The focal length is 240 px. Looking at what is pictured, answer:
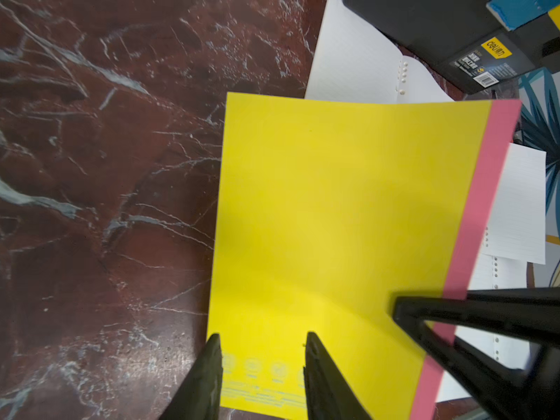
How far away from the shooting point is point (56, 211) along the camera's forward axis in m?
0.152

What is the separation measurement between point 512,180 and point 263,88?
0.532 metres

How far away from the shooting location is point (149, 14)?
194mm

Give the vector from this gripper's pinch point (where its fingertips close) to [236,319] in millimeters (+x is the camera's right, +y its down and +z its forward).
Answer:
(-24, 23, 71)

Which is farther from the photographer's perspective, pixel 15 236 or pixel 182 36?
pixel 182 36

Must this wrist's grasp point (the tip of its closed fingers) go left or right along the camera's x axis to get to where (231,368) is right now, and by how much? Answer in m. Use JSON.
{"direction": "left", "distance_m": 0.029}

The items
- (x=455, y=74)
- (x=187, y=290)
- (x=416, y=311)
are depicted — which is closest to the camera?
(x=416, y=311)

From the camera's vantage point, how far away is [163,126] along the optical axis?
193 mm

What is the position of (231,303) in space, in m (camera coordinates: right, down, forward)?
(-0.035, 0.062, 0.165)

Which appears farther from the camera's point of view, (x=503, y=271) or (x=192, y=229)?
(x=503, y=271)

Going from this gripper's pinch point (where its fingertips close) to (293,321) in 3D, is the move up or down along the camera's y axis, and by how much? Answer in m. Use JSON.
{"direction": "down", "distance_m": 0.022}

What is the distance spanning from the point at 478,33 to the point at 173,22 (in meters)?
0.403

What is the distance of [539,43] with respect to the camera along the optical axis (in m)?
0.350

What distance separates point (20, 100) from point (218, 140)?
13.9 centimetres

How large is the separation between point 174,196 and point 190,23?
152 mm

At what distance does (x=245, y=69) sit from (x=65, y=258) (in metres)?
0.218

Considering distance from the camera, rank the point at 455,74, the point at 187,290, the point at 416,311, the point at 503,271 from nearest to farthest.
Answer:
the point at 416,311 → the point at 187,290 → the point at 455,74 → the point at 503,271

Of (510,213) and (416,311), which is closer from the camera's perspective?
(416,311)

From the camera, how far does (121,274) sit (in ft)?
0.555

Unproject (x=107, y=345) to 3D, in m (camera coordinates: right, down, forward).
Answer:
(-0.125, 0.092, 0.161)

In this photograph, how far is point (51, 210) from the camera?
0.494 ft

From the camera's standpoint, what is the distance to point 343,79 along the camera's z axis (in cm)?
30.7

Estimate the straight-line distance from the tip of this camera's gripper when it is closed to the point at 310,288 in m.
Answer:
0.069

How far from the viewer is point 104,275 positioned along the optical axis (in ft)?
0.536

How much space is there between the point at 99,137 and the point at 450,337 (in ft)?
0.854

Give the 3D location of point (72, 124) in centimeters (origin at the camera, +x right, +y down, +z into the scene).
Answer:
(-15.2, -5.9, 16.0)

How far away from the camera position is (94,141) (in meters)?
0.166
